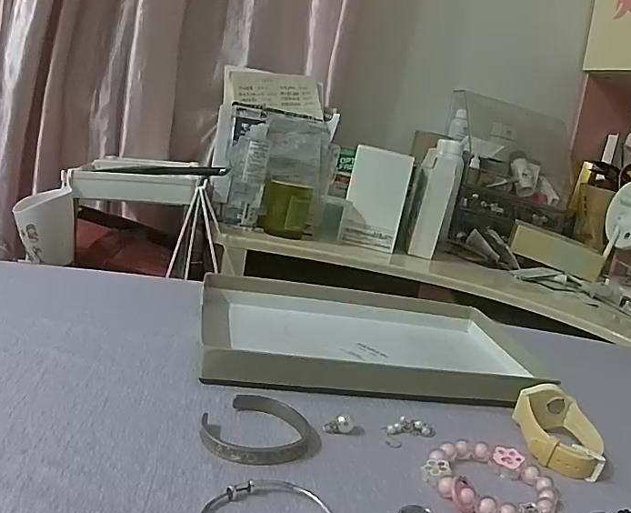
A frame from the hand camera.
Measured in 3D, the distance from pixel [555, 165] to pixel [615, 435] is 41.1 inches.
With pixel [615, 435] set to zero depth, pixel [248, 4] sits at 30.5 inches.
Pixel [555, 165] appears at a camera distance of 51.7 inches.
Pixel [65, 43] has a depth from the camera of 41.6 inches.
Of pixel [278, 213] and pixel [613, 202], the lower depth value goes to pixel [278, 213].
In the real scene, pixel [377, 24] and pixel [278, 213] are separated by 23.9 inches, point to point.
